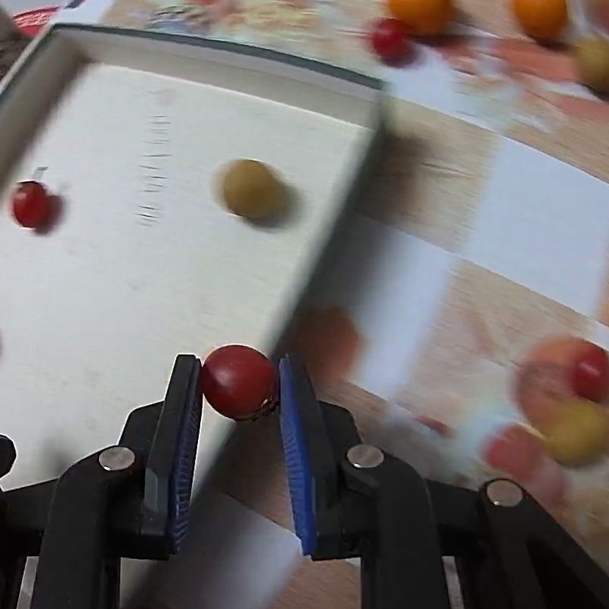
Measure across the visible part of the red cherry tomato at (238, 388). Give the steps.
Actual span ≈ 2.0 cm
Edge pixels: (238, 345), (238, 419)
Apparent span = 419 - 345 = 74 px
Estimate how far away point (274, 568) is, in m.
0.153
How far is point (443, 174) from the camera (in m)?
0.185
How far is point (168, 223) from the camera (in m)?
0.211
